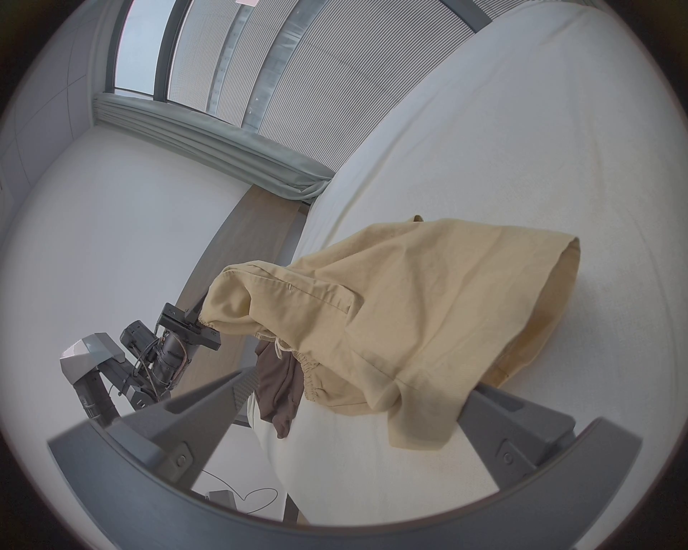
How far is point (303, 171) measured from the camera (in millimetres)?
1139

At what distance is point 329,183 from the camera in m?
1.215

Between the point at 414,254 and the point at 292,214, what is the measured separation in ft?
4.127

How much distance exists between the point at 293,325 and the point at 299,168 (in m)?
1.217

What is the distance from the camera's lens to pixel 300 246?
1024 millimetres

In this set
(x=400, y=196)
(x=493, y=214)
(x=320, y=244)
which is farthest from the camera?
(x=320, y=244)

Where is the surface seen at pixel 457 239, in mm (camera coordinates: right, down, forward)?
(107, -34, 157)

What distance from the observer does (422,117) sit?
39.9 centimetres

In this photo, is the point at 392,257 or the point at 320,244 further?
the point at 320,244

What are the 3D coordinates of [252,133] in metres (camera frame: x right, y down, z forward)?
(-0.583, -0.906, 0.932)

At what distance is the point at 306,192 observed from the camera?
4.004ft

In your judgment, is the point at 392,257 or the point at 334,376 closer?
the point at 392,257

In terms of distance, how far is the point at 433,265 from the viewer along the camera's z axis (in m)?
0.156

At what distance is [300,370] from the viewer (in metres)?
0.393

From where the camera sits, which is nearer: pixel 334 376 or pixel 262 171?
pixel 334 376

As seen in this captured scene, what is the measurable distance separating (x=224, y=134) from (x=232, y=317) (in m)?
1.328

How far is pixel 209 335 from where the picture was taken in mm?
268

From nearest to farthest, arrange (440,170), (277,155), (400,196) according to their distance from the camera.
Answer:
(440,170) → (400,196) → (277,155)

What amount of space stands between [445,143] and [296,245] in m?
1.049

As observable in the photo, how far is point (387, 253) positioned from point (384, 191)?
29.0 centimetres

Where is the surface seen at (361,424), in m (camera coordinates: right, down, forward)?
(0.022, 0.191, 0.200)

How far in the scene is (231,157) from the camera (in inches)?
39.92

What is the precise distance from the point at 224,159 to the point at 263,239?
658mm
